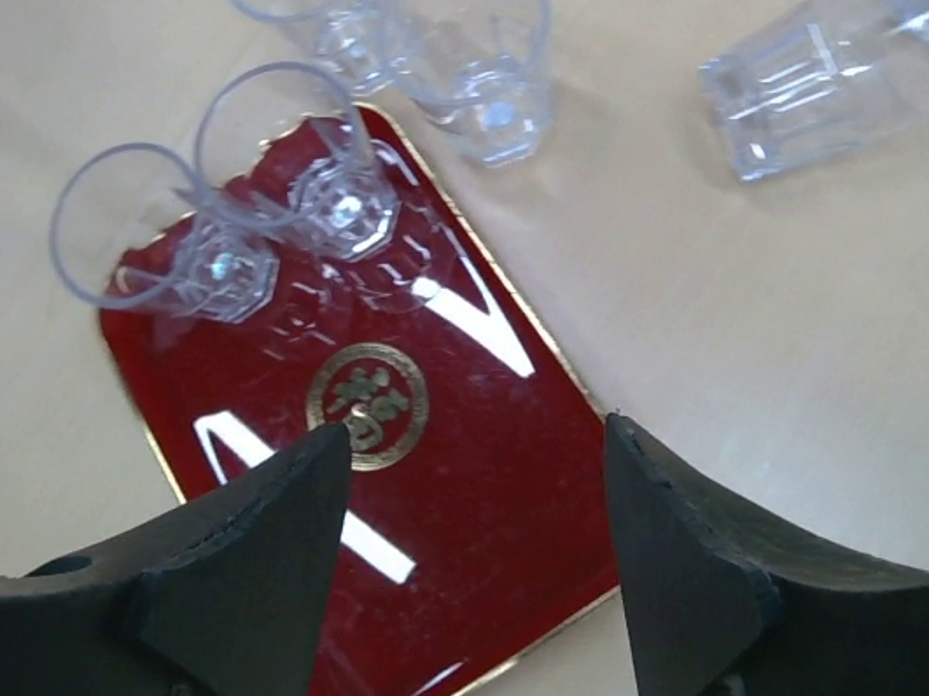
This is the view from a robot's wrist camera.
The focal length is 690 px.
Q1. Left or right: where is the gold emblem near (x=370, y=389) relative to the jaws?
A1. left

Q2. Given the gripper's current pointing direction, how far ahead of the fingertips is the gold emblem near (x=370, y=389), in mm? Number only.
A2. 97

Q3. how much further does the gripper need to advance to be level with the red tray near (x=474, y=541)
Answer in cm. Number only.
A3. 3.8

